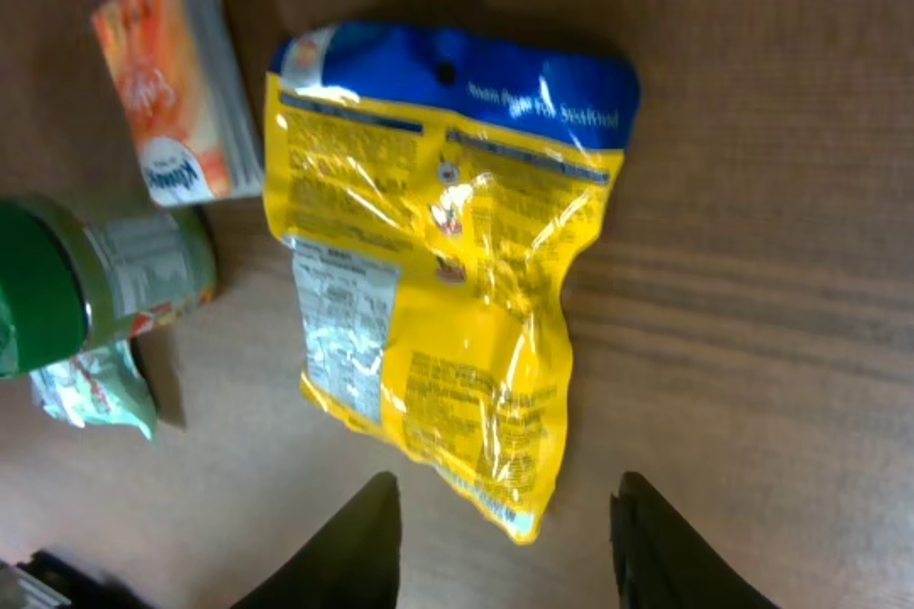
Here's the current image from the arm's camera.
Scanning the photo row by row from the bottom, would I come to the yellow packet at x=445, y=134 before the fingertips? No.
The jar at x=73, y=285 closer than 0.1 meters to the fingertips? No.
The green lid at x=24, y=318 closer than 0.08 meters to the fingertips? No.
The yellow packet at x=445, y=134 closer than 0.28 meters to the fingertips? Yes.
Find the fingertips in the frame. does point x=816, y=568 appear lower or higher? Lower.
